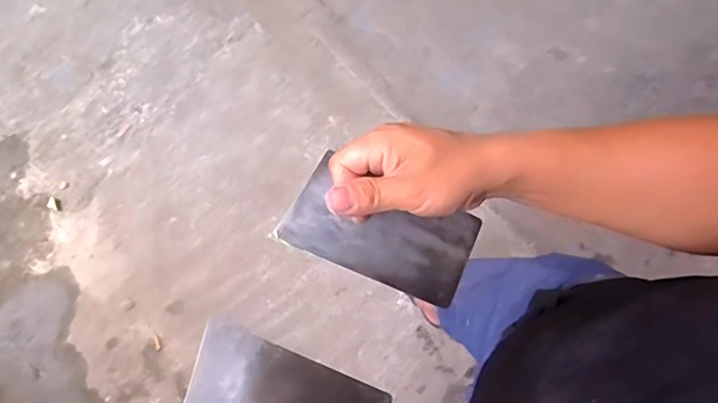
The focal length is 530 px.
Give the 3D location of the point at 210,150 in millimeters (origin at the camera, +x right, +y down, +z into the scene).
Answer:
(-430, -148, 1577)

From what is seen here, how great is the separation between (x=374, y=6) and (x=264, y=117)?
0.533m

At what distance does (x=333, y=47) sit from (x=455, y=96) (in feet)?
1.326

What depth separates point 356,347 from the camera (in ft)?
4.516

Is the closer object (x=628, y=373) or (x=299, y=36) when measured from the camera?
(x=628, y=373)

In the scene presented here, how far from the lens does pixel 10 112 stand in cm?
174.5

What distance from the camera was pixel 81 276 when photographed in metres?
1.571

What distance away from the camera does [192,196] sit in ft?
5.062

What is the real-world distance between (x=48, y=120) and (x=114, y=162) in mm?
297

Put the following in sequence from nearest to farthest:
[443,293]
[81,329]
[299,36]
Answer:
1. [443,293]
2. [81,329]
3. [299,36]

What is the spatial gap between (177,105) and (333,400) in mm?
1450

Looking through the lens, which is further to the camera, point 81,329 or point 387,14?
point 387,14

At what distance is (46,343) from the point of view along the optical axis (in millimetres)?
1496

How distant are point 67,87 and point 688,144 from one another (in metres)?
1.819

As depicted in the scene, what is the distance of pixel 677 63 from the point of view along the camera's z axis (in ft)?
5.647

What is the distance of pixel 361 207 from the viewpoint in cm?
34.8

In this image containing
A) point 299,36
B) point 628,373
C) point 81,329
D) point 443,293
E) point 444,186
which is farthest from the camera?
point 299,36

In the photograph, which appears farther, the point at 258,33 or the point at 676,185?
the point at 258,33

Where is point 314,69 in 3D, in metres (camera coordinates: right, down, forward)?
(-0.132, -0.394, 1.633)

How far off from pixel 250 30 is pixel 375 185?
1.448 m

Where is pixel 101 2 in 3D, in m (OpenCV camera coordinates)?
(-0.819, -0.634, 1.767)

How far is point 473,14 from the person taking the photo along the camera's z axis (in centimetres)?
174.2

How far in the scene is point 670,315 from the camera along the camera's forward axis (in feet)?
0.905
